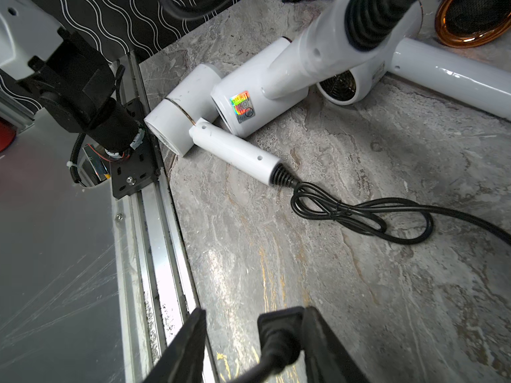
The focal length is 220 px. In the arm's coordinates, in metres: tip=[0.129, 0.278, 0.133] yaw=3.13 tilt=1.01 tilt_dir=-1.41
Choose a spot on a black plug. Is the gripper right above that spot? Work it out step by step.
Black plug: pixel (279, 329)
Going straight down, the gripper lands at: (259, 321)
Gap right in the image ≈ 0.010 m
Gap up in the image ≈ -0.003 m
Image right, in the arm's axes = (cos(yaw), sin(yaw)) = (cos(3.13), sin(3.13)) = (-1.000, 0.012)
Image up, in the arm's axes = (-sin(yaw), cos(yaw)) = (-0.012, -1.000)
Move = gap right · image right + gap up · image up = 0.010 · (-1.000, 0.012) + (-0.003) · (-0.012, -1.000) = (-0.010, 0.003) m
Goal = tip + move = (0.129, 0.278) + (-0.010, 0.003) = (0.119, 0.281) m
Length of the move = √((-0.010)² + 0.003²) = 0.010 m
Lined up (within 0.02 m)? 0.010 < 0.02, so yes
